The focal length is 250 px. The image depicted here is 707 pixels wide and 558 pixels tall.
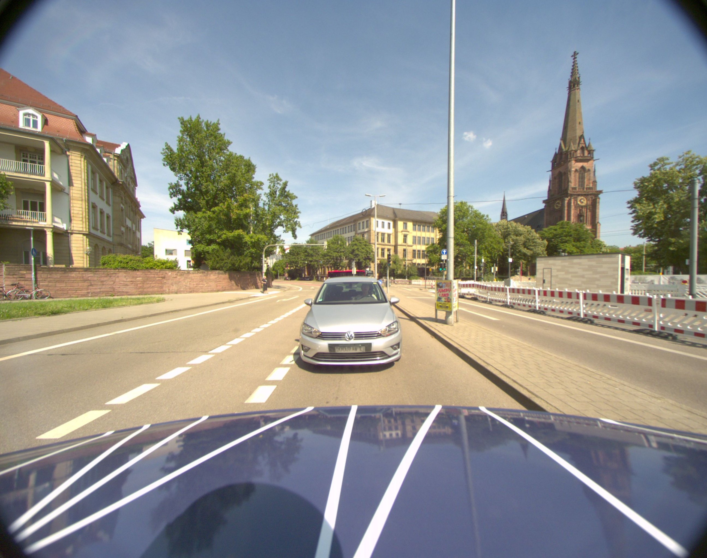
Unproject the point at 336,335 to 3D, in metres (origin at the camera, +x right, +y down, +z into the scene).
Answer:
(-0.30, 0.86, 3.99)

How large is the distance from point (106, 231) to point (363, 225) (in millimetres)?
56900

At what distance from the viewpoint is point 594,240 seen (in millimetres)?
75189

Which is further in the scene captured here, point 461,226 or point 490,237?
point 461,226

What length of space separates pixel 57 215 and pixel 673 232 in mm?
80162

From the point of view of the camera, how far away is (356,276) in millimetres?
50276

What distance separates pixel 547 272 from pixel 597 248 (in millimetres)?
81549

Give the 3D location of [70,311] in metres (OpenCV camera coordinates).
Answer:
(-12.31, 1.30, 10.74)

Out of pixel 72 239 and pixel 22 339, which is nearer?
pixel 22 339

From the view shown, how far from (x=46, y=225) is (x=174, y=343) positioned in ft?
107

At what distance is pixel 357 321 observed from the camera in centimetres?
424

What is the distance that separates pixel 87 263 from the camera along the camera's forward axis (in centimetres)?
2646

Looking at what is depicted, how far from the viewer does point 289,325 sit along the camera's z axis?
893cm

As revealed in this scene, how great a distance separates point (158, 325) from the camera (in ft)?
30.7

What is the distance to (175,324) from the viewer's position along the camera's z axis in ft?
31.6

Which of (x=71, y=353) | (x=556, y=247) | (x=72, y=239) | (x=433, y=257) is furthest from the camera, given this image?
(x=556, y=247)

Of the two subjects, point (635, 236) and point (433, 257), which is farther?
point (433, 257)

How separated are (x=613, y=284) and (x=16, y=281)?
35.6 meters

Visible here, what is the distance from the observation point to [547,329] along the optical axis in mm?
7854

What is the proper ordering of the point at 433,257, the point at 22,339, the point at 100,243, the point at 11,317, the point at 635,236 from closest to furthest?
the point at 22,339, the point at 11,317, the point at 100,243, the point at 635,236, the point at 433,257

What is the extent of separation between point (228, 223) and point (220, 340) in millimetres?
25770

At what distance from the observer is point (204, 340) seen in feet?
22.9

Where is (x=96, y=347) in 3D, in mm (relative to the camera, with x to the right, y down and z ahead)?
(-6712, 1713, 6462)
